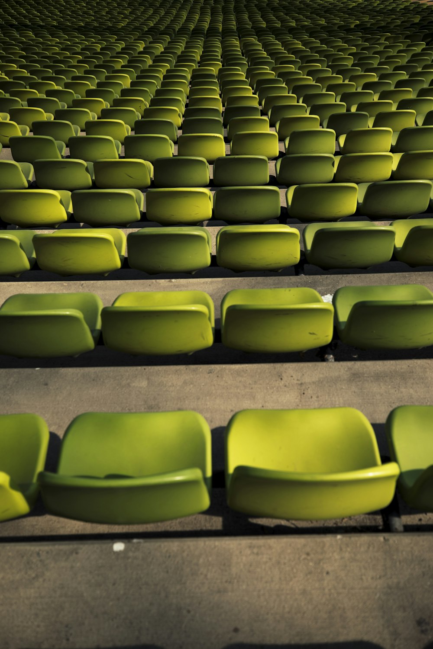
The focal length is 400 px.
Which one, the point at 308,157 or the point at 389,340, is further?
the point at 308,157

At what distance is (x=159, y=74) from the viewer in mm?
7551

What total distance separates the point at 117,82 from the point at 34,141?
3.20 m

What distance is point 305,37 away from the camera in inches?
410

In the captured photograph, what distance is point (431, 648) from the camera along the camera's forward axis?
1344 millimetres

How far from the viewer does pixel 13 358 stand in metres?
2.51

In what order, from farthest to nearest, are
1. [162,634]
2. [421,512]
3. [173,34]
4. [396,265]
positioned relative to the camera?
[173,34] → [396,265] → [421,512] → [162,634]

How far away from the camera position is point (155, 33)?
11.9 meters

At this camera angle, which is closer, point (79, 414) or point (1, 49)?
point (79, 414)

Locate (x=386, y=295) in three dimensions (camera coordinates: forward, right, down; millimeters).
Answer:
(2527, 1072, -182)

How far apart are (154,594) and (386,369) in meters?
1.65

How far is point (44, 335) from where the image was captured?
6.91ft

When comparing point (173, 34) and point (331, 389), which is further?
point (173, 34)

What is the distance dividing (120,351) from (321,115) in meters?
4.79

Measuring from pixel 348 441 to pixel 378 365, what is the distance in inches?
30.7

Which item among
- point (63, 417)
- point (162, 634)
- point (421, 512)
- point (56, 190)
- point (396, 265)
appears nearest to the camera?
point (162, 634)

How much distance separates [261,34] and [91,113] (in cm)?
809

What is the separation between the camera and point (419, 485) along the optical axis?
1.40m

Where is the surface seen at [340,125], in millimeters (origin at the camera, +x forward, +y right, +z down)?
(4953, 1528, -2464)

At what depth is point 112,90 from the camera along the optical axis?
6602mm

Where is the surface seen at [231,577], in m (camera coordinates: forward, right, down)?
(1.52, 0.05, 0.96)

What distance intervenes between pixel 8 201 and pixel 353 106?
16.0 feet

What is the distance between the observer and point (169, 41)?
11.0 metres
